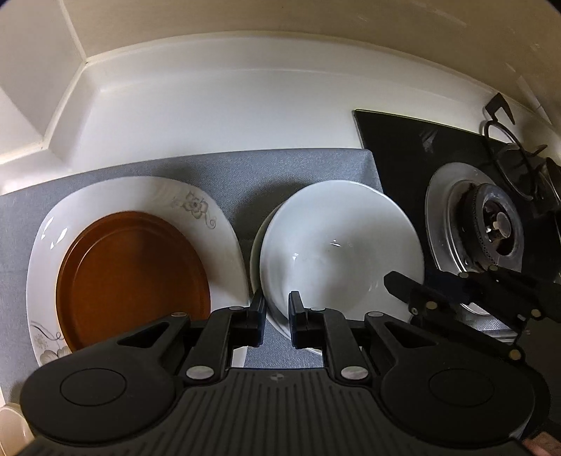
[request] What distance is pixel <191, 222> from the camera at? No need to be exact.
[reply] About 20 cm
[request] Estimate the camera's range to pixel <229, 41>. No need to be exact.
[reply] About 25 cm
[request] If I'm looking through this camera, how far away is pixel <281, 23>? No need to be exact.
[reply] About 24 cm
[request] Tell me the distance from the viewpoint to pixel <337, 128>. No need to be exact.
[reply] About 28 cm
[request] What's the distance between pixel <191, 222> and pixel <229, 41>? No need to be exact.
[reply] About 23 cm
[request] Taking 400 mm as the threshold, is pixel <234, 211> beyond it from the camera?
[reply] Nope
